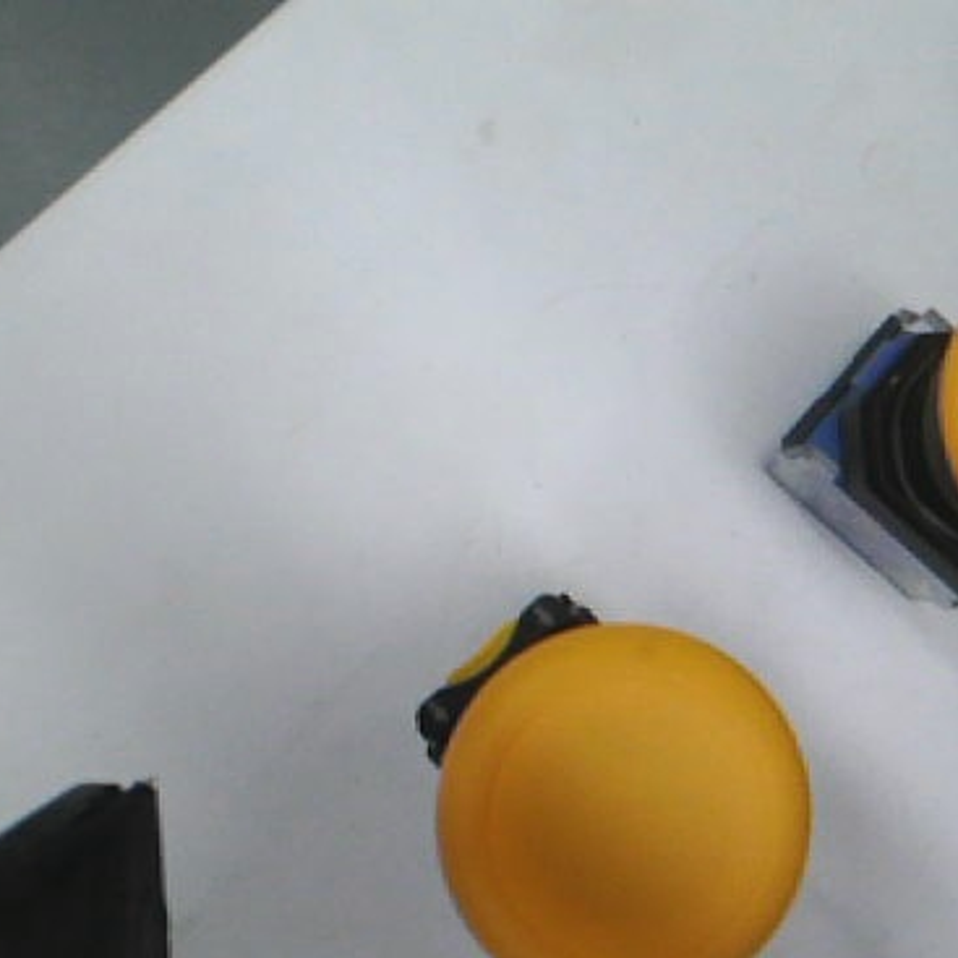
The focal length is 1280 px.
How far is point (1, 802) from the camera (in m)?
0.194
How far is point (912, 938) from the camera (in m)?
0.207
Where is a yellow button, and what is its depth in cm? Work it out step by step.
Location: (622, 771)
Edge pixels: (437, 815), (807, 815)
Apparent size = 807 - 437 = 370 px
Real size: about 3.8 cm
Distance from the camera = focal length * real size / apparent size = 1280 * 3.8 / 370 = 13.1 cm
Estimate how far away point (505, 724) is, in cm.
12.8
